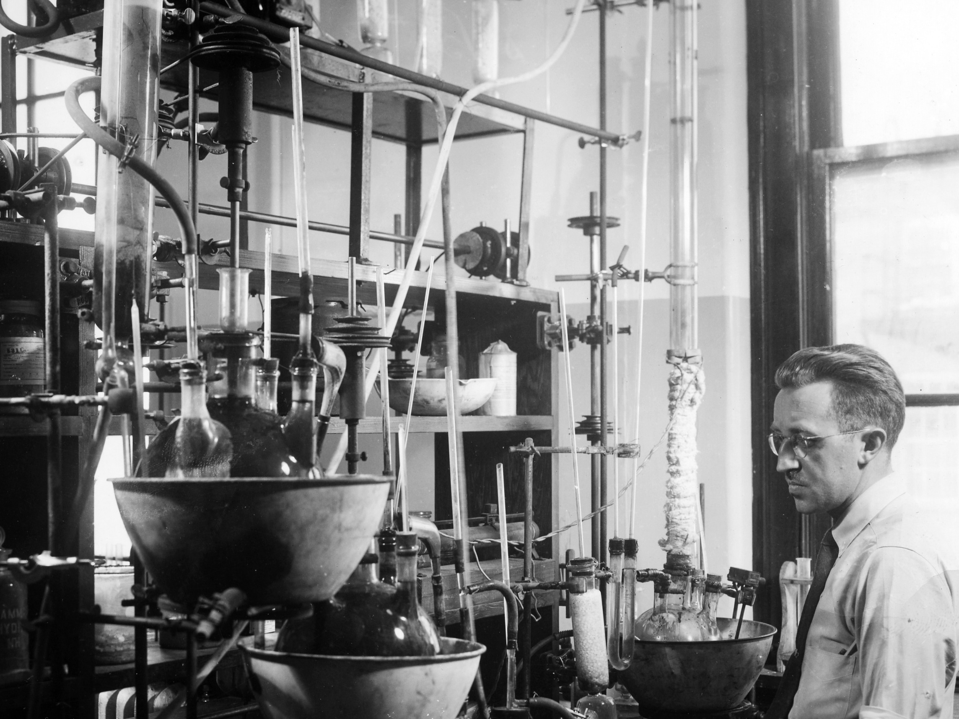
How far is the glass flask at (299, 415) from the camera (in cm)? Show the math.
Opposite edges: (299, 354), (304, 475)
Real size ≈ 14.7 cm
Size in the image = √((304 − 299)² + (475 − 354)²) = 121 px
Focal length ≈ 1400 px
Distance from the camera = focal length × real size / size in the image = 1400 × 14.7 / 121 = 170.1 cm
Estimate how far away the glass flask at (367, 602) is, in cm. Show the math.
Opposite edges: (274, 647), (439, 647)
Real size ≈ 20.3 cm
Size in the image = 439 − 274 = 165 px
Distance from the camera = focal length × real size / size in the image = 1400 × 20.3 / 165 = 172.2 cm
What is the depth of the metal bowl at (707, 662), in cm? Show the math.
Opposite edges: (621, 676), (770, 650)
Real size ≈ 26.7 cm
Size in the image = √((770 − 621)² + (676 − 650)²) = 151 px
Distance from the camera = focal length × real size / size in the image = 1400 × 26.7 / 151 = 247.5 cm
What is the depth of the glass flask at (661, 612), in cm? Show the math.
Opposite edges: (662, 571), (656, 640)
Real size ≈ 12.8 cm
Size in the image = √((662 − 656)² + (640 − 571)²) = 69 px
Distance from the camera = focal length × real size / size in the image = 1400 × 12.8 / 69 = 259.7 cm
